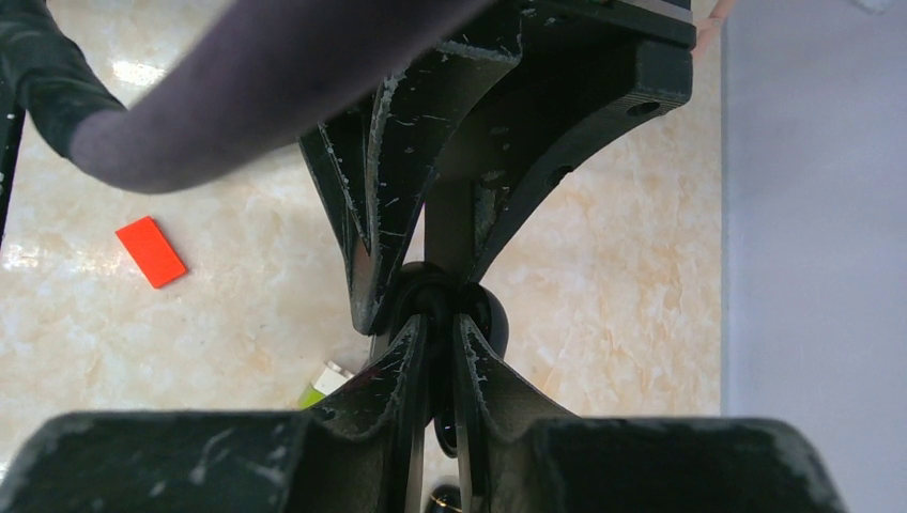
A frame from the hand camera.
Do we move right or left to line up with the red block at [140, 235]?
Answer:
The red block at [140, 235] lies to the gripper's left.
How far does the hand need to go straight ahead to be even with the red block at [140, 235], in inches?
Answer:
Ignoring sideways offset, the red block at [140, 235] is ahead of the fingertips along the gripper's axis by 6.1 in.
